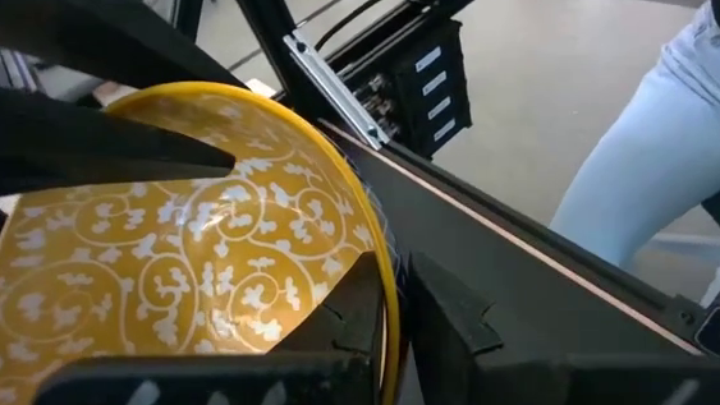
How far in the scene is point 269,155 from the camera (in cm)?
12.8

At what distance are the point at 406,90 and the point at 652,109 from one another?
39.0cm

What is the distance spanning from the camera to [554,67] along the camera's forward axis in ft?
5.51

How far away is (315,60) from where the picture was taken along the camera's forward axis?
0.43 metres

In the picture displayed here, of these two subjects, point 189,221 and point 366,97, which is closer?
point 189,221

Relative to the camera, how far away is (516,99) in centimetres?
162.7

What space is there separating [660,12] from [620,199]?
1.54m

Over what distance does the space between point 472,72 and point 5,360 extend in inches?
74.91

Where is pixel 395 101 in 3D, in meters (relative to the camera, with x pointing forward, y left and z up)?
(0.573, -0.049, 0.140)

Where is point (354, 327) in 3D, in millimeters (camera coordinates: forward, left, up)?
(66, 1, -20)

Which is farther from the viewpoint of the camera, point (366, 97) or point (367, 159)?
point (366, 97)

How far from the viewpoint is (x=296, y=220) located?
5.42 inches

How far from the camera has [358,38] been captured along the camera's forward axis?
557mm

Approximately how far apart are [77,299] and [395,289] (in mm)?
109

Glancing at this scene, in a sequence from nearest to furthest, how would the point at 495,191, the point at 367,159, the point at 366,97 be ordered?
the point at 367,159
the point at 366,97
the point at 495,191

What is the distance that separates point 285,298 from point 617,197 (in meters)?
0.68

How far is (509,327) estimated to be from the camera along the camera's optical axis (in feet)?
0.22

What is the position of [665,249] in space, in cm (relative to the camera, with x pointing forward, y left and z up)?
(101.3, -74.9, -11.6)

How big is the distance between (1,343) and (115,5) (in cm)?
10.0

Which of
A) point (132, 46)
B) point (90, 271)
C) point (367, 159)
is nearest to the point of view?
point (132, 46)

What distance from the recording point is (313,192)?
5.18 inches

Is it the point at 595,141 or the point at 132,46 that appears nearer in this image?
the point at 132,46

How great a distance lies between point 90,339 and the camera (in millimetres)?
131
